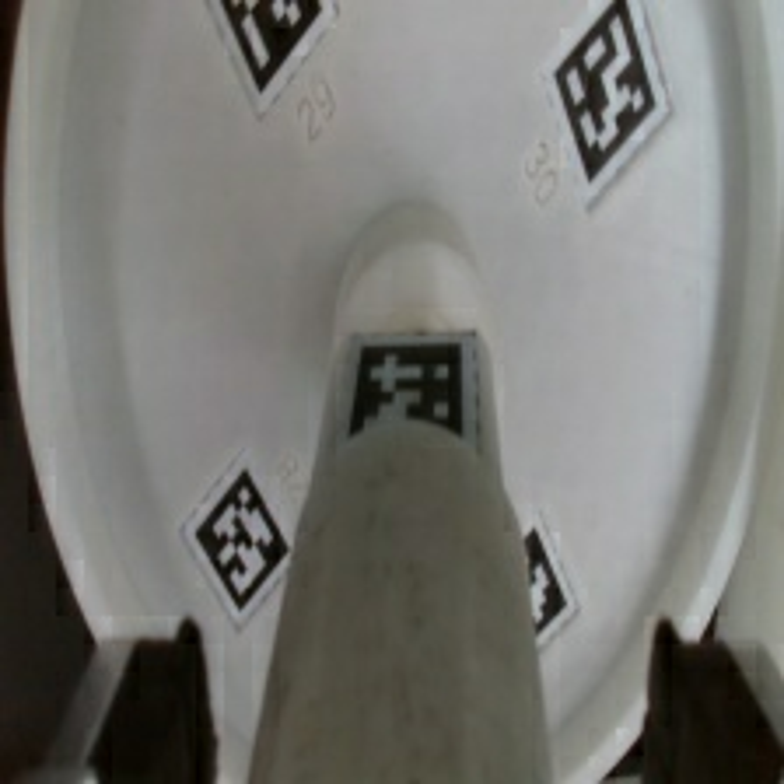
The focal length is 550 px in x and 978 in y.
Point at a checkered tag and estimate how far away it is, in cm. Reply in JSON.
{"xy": [607, 92], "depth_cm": 15.1}
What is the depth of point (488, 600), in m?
0.078
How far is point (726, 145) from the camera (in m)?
0.154
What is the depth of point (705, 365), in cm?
16.8
